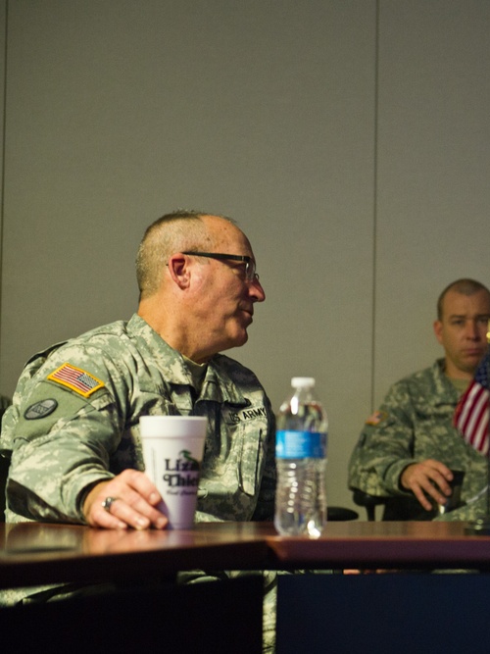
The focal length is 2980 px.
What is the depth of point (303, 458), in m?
3.934
